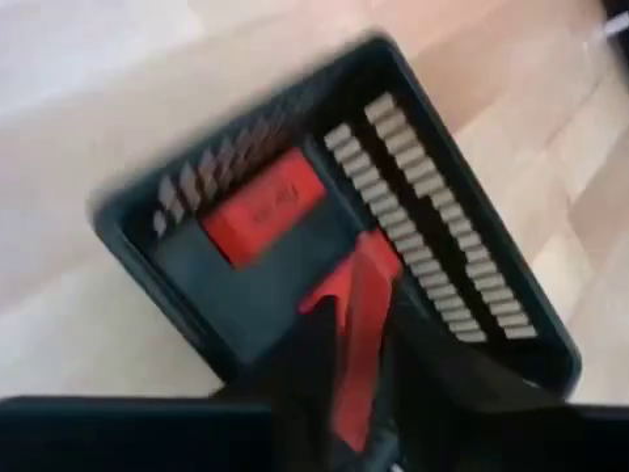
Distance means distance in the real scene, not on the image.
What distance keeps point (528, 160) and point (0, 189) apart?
0.284m

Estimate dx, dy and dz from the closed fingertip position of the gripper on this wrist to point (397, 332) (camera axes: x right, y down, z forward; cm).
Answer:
(0.6, -0.1, -2.4)

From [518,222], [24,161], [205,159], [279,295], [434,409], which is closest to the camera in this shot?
[434,409]

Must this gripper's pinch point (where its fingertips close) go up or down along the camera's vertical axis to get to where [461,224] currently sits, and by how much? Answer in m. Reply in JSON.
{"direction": "up", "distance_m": 0.025}

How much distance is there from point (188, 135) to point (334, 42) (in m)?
0.094

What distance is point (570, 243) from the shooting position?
0.949ft

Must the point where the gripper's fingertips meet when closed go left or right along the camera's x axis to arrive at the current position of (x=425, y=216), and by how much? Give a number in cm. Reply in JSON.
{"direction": "right", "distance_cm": 3.5}

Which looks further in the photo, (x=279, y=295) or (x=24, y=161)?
(x=279, y=295)

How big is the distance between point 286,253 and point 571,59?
0.313m

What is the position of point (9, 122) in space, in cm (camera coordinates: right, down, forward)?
(-9.6, -3.6, 13.4)

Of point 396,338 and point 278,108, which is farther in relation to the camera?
point 278,108

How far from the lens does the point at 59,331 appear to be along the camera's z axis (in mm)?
131

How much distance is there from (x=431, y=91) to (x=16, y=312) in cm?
22.1

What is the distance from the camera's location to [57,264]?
134 millimetres

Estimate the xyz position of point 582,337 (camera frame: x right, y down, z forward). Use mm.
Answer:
(178, 67, 277)

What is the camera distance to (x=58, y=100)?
5.59 inches

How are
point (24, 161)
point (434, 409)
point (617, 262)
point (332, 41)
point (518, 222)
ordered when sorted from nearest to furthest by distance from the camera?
point (434, 409) < point (24, 161) < point (332, 41) < point (518, 222) < point (617, 262)

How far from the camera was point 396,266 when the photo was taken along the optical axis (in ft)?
0.629

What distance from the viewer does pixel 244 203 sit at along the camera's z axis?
0.156 metres

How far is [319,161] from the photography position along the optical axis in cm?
18.5

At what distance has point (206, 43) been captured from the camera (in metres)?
0.174

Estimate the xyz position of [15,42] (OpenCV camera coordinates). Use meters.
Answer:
(-0.098, -0.063, 0.138)

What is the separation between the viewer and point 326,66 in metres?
0.131

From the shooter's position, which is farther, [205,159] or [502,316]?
[502,316]

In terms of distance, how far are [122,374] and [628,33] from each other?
18.37 inches

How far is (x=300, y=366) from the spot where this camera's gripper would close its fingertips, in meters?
0.044

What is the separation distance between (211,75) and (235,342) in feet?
0.350
